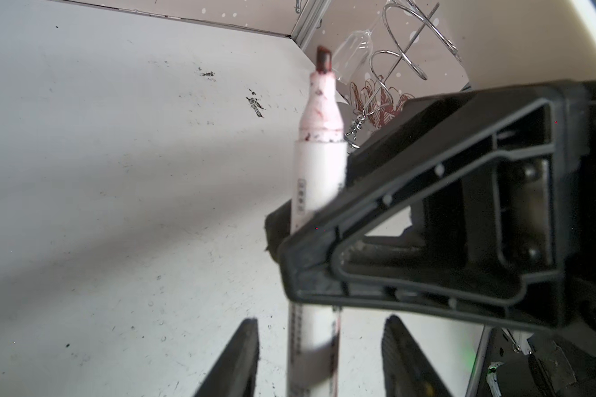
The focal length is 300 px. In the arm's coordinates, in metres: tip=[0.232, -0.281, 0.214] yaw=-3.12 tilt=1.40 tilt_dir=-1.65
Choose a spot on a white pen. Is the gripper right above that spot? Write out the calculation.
White pen: pixel (320, 174)
Spot straight below the gripper: (317, 331)
Gap right in the picture ≈ -0.022 m
Gap up in the picture ≈ 0.019 m
Picture right, in the arm's axes = (cos(yaw), sin(yaw)) = (cos(-3.12), sin(-3.12)) = (-1.000, -0.022)
Picture up, in the arm's axes = (-sin(yaw), cos(yaw)) = (0.022, -1.000)
Move = gap right × picture right + gap up × picture up = -0.022 × (-1.000, -0.022) + 0.019 × (0.022, -1.000) = (0.022, -0.019) m
New position = tip + move = (0.232, -0.281) + (0.022, -0.019) = (0.254, -0.300) m
Distance to move = √(0.022² + (-0.019)²) = 0.029 m
Lined up (within 0.02 m)? 0.029 ≥ 0.02, so no
